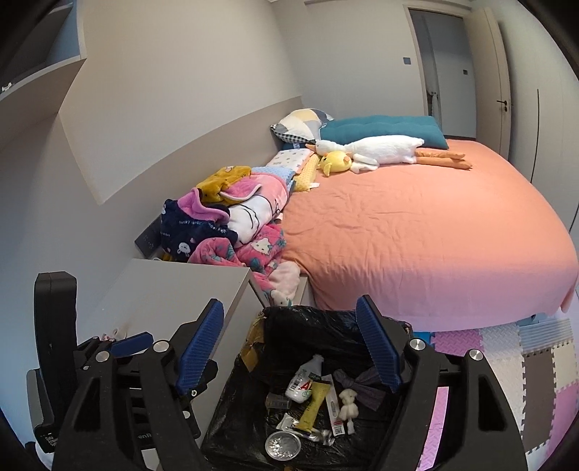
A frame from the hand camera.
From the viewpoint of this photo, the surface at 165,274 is 20 in away.
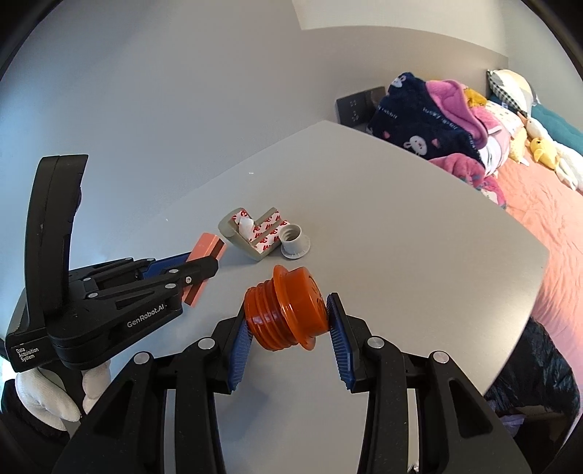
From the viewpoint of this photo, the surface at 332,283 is 8 in away.
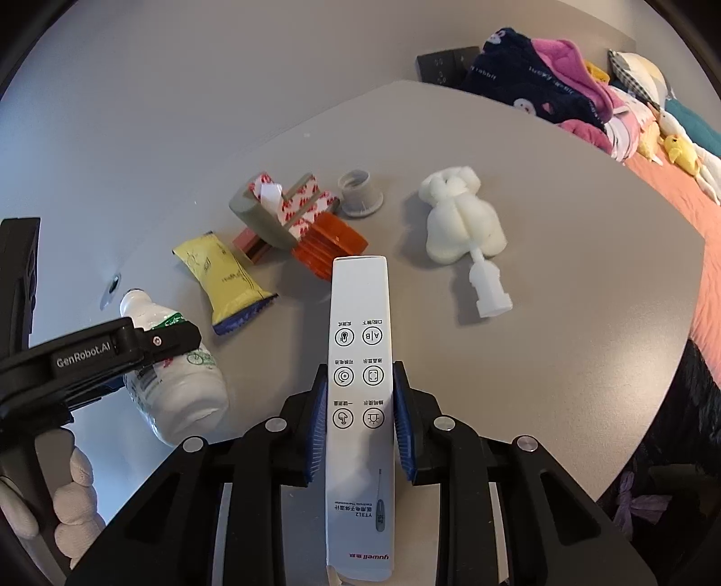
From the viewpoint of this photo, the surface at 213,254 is 8 in away.
